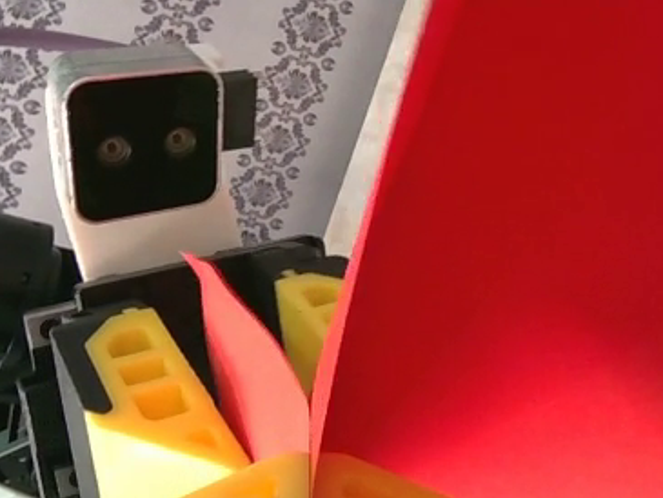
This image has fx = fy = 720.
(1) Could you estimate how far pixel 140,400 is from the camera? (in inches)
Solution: I'd estimate 5.5in.
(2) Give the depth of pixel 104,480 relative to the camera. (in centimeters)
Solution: That's 13.2cm.
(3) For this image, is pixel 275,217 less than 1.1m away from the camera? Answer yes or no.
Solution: yes
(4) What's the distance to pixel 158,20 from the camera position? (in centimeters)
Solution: It's about 64.1cm away.
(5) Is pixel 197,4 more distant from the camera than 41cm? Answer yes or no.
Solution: yes
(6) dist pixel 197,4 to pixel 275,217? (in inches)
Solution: Approximately 8.9in.
